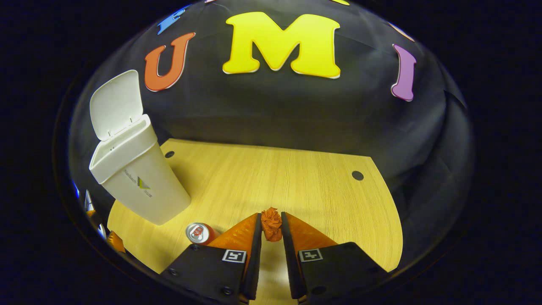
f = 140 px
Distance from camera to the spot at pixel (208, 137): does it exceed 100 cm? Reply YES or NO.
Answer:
NO.
